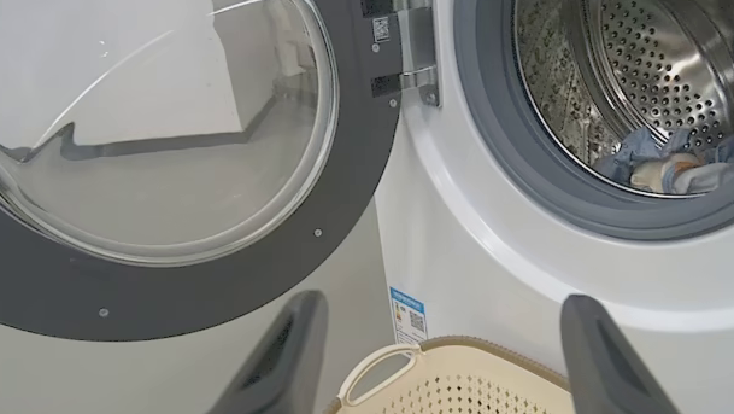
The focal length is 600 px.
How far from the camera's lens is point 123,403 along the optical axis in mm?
836

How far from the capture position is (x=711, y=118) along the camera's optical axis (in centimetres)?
65.9

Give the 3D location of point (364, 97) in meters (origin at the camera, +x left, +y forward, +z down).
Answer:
(0.001, 0.548, -0.100)

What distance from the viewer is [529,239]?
1.849 ft

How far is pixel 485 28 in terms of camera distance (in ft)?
1.740

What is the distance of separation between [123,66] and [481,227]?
353mm

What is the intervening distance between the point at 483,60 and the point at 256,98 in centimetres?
20.9

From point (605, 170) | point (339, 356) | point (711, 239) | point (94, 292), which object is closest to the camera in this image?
point (711, 239)

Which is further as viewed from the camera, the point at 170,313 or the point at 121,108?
the point at 170,313

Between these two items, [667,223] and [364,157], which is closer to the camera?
[667,223]

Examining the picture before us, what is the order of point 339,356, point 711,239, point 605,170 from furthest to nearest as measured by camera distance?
1. point 339,356
2. point 605,170
3. point 711,239

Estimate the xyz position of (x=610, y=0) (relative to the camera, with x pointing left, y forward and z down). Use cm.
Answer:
(-29.3, 68.8, -24.8)

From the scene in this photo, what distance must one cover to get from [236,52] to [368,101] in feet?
0.439

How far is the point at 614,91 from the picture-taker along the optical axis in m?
0.692

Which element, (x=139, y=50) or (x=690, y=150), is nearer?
(x=139, y=50)

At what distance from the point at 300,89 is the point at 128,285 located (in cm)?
21.7

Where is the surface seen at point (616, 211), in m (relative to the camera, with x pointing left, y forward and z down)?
(-0.210, 0.482, 0.004)

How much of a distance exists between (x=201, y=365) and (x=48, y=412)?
0.207 meters

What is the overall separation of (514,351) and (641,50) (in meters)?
0.390

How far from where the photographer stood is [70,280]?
0.493 m

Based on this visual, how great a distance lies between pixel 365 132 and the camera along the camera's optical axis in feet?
1.841

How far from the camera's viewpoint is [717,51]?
0.651 metres

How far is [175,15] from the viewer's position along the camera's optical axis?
436 millimetres
